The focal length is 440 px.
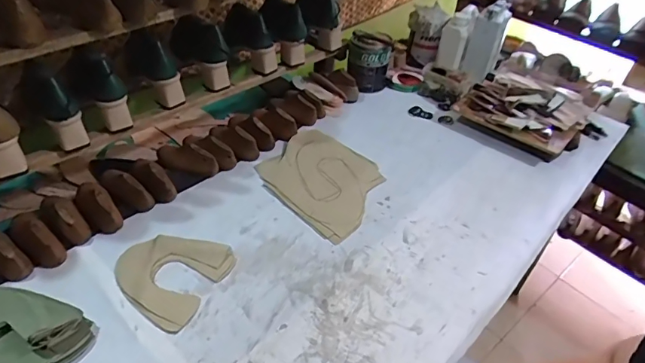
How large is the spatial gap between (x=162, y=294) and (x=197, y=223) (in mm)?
149

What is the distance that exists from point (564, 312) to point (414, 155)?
1.049 meters

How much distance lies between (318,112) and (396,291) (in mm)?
505

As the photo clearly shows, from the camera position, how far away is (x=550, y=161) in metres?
0.989

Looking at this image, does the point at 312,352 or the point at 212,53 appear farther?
the point at 212,53

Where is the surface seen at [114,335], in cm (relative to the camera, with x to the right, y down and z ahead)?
(-30.0, 22.3, 63.5)

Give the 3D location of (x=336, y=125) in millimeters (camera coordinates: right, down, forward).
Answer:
(33, -133, 1043)

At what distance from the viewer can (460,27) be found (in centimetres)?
119.9

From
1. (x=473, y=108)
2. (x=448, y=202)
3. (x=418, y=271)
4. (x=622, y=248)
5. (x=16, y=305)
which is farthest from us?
(x=622, y=248)

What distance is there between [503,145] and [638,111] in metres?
0.706

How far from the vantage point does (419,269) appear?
749 millimetres

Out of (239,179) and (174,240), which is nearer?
(174,240)

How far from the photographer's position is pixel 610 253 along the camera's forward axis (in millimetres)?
1489

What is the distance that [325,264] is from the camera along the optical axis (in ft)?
2.458

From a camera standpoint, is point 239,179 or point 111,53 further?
point 111,53

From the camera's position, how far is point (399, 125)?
1.086 metres

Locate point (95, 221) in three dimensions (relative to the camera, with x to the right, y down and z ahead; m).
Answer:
(-0.394, 0.069, 0.763)

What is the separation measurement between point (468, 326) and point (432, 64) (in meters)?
0.806

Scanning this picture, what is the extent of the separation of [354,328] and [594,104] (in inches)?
36.58

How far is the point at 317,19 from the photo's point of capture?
1068 millimetres

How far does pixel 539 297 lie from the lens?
63.90 inches

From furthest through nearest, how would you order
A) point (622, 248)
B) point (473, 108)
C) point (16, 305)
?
1. point (622, 248)
2. point (473, 108)
3. point (16, 305)

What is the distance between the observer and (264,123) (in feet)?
3.169
